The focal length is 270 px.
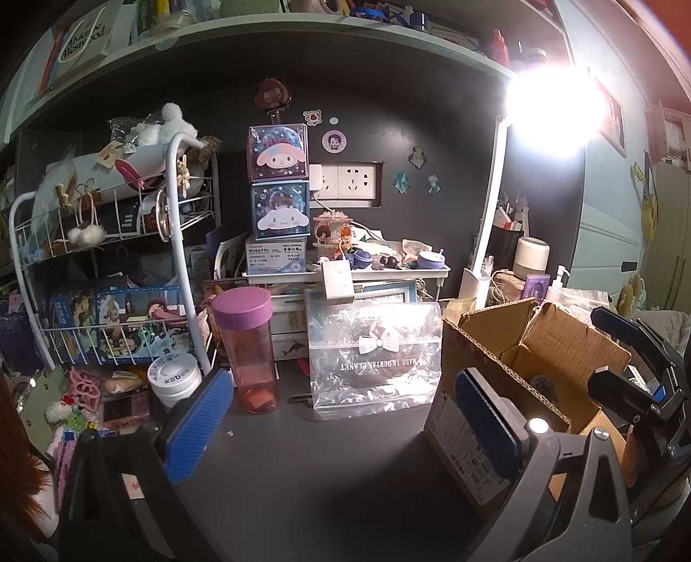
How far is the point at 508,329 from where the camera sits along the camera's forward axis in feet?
0.875

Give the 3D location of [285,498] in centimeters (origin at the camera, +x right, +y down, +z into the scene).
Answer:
(-6.3, 22.2, 21.6)

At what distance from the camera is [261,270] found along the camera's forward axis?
1.298 ft

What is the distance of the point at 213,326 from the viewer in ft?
1.273

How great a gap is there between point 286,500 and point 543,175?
821mm

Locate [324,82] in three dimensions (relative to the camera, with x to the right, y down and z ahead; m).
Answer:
(-0.040, -0.415, 0.403)

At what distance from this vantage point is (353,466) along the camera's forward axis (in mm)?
261

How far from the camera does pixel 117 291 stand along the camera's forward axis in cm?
28.8

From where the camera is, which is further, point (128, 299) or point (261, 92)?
point (261, 92)

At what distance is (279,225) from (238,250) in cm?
11.7

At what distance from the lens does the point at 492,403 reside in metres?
0.078

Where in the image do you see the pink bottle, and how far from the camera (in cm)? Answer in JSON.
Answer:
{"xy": [253, 350], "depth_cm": 28.8}

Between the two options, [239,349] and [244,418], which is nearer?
[239,349]

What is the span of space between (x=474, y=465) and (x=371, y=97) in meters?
0.633

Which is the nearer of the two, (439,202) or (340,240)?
(340,240)

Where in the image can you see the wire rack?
(177, 242)

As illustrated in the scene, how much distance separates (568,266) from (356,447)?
1.971 ft

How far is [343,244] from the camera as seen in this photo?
1.445 feet

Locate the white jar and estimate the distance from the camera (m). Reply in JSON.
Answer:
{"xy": [172, 381], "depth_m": 0.249}

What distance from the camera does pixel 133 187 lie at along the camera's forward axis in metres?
0.214
